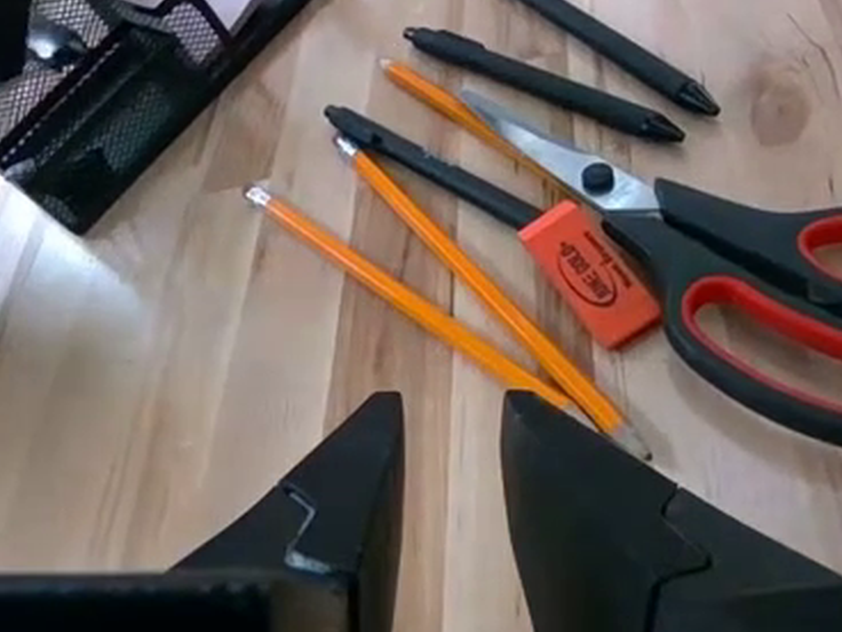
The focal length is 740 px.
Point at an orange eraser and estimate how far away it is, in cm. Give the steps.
Pixel: (580, 262)
Opposite edges: (542, 216), (637, 333)
Apparent span = √((637 - 542)² + (333 - 216)²) = 151 px
Real span ≈ 4.8 cm
Depth = focal length · real span / apparent span = 740 · 4.8 / 151 = 23.5 cm
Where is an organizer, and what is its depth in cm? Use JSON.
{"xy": [76, 127], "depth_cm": 35.4}
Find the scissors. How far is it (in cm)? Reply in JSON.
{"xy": [726, 253], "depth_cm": 20.7}
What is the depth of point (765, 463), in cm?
18.6
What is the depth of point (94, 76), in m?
0.374
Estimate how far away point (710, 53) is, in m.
0.268
